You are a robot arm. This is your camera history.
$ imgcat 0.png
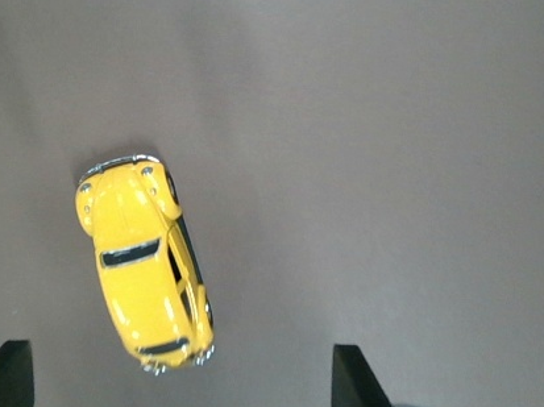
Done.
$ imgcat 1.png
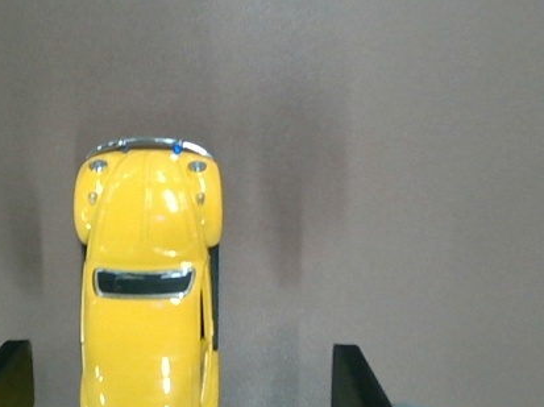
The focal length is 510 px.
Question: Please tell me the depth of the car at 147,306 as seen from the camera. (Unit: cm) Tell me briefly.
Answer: The scene depth at the car at 147,306 is 14.5 cm.

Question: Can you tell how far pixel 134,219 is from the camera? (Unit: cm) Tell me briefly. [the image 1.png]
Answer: The distance from the camera to pixel 134,219 is 14.4 cm.

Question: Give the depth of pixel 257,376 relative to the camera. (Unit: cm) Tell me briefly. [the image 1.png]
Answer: Pixel 257,376 sits 19.2 cm from the camera.

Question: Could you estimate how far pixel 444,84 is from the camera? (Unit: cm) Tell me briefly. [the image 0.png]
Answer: The range from the camera to pixel 444,84 is 25.3 cm.

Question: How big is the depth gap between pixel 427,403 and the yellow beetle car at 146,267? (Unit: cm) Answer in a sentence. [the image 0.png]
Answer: The depth of pixel 427,403 minus the depth of the yellow beetle car at 146,267 comes out to 6.6 cm.

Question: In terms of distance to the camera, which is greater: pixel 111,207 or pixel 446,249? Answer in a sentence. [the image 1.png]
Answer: Seen from the camera, of pixel 111,207 and pixel 446,249 the further one is pixel 446,249.

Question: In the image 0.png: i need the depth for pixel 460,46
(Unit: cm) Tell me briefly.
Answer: Along the camera's viewing axis, pixel 460,46 is 25.0 cm out.

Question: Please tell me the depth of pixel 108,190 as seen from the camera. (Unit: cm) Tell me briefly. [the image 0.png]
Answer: The depth of pixel 108,190 is 23.1 cm.

